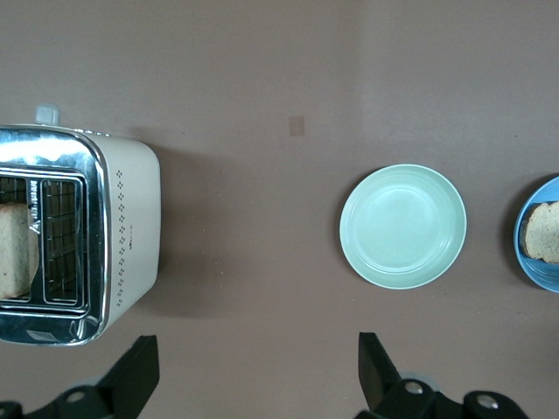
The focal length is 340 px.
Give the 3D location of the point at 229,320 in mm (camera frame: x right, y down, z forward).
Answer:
(-84, 188, 571)

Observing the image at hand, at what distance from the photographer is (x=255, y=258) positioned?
0.556m

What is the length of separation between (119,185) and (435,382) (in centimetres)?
59.7

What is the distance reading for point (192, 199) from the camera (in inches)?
21.43

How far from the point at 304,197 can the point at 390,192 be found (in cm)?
13.5

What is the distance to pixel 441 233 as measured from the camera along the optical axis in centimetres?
53.8

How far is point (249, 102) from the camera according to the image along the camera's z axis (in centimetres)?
52.4

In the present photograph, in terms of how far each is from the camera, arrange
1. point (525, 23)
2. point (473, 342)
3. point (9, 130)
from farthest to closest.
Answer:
point (473, 342), point (525, 23), point (9, 130)

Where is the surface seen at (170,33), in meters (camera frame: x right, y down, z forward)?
(-0.165, -0.265, 0.512)

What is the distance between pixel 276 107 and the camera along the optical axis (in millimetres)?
525

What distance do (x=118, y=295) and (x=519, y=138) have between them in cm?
62.3

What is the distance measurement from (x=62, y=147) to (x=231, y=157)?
0.780 feet

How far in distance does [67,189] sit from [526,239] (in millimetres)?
655

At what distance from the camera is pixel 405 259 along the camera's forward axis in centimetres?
54.6

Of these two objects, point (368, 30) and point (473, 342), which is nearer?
point (368, 30)

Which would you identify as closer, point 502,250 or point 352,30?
point 352,30

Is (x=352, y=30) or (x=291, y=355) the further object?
(x=291, y=355)

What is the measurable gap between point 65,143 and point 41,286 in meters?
0.162

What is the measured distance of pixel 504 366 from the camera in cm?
57.8

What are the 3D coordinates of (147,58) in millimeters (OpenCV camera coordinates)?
(-201, -230, 516)

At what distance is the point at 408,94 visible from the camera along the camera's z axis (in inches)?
20.51

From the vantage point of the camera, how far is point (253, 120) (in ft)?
1.731

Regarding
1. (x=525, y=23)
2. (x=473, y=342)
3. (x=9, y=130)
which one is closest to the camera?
(x=9, y=130)
